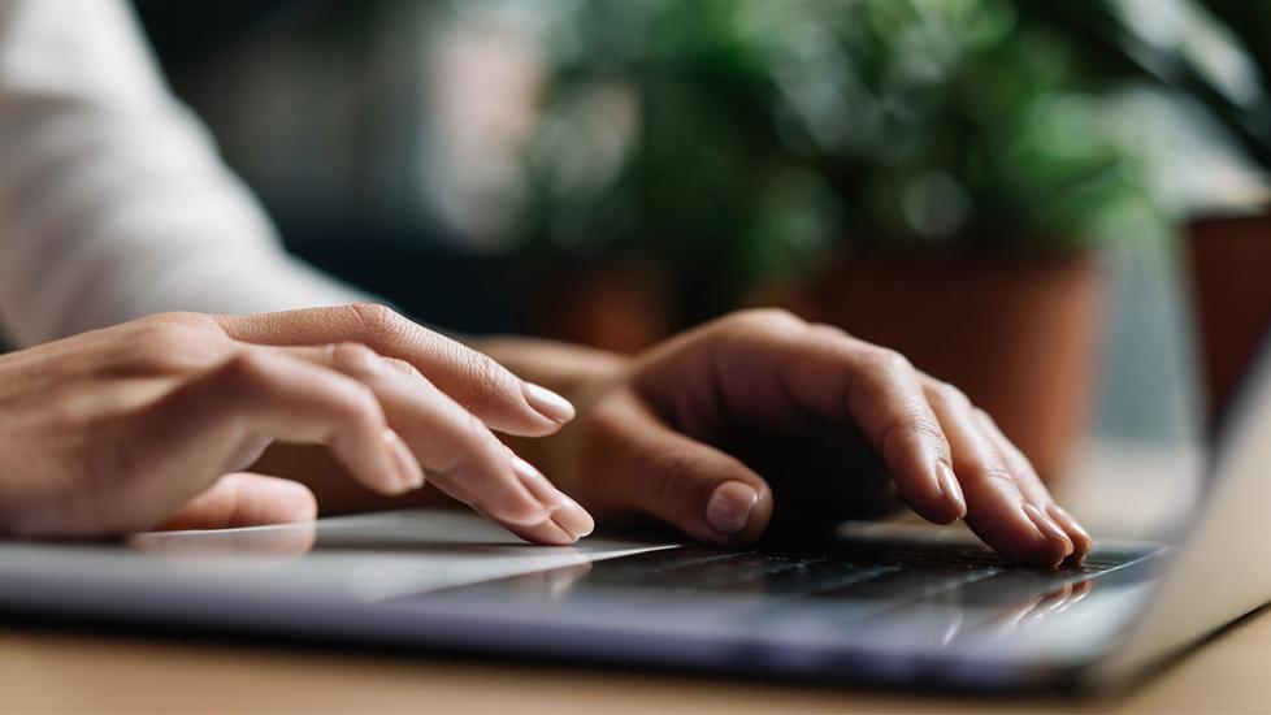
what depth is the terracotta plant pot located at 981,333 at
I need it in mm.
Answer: Approximately 1035 millimetres.
